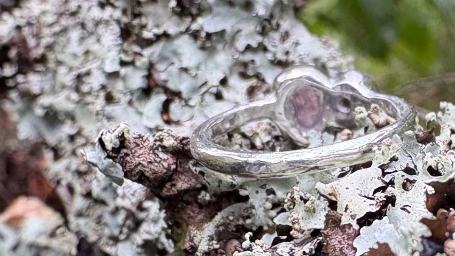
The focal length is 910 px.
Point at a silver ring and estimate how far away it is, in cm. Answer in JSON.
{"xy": [298, 117], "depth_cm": 9.1}
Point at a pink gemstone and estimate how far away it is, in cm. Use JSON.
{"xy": [307, 107], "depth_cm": 9.1}
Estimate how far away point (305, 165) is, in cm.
8.0
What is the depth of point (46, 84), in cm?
12.0
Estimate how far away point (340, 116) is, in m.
0.09
